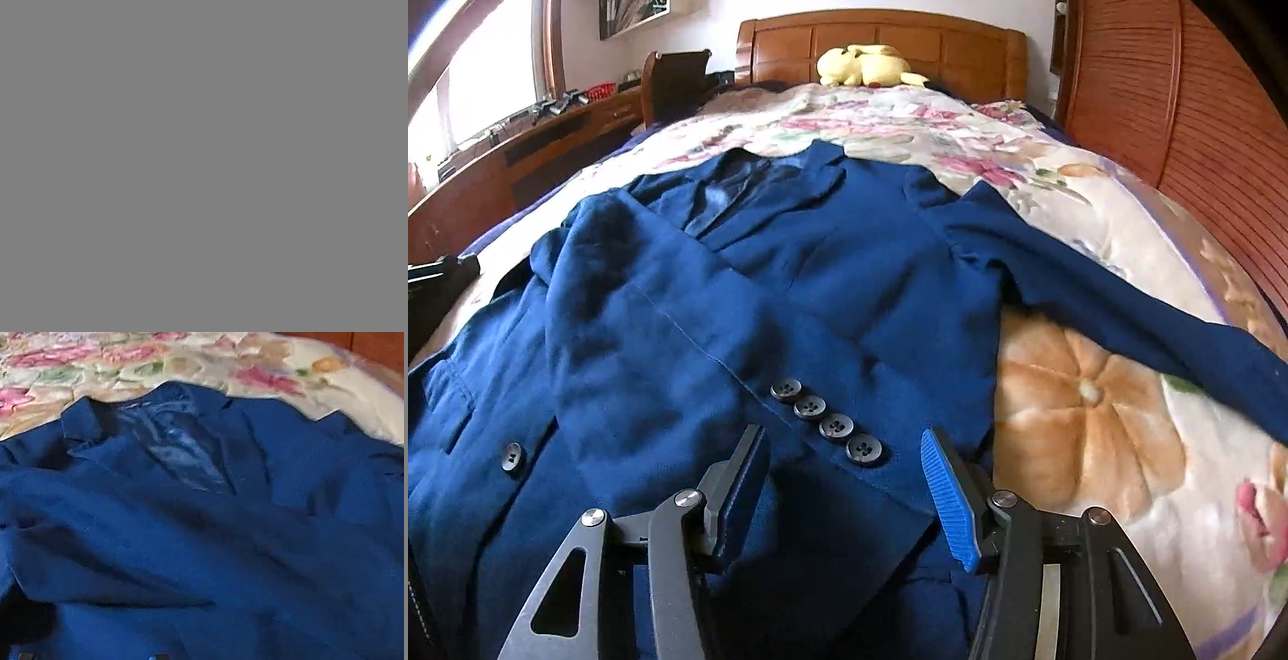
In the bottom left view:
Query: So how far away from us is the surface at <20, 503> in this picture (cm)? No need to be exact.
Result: 25 centimetres from the camera.
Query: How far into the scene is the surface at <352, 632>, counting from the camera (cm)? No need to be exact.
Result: Approximately 22 centimetres.
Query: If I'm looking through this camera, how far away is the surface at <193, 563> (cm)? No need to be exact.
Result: 23 centimetres or so.
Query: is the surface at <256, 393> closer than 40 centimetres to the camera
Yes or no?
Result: No.
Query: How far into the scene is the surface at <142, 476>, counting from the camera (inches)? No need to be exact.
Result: Somewhere near 13 inches.
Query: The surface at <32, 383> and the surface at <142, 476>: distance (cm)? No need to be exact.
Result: I'd say 39 centimetres.
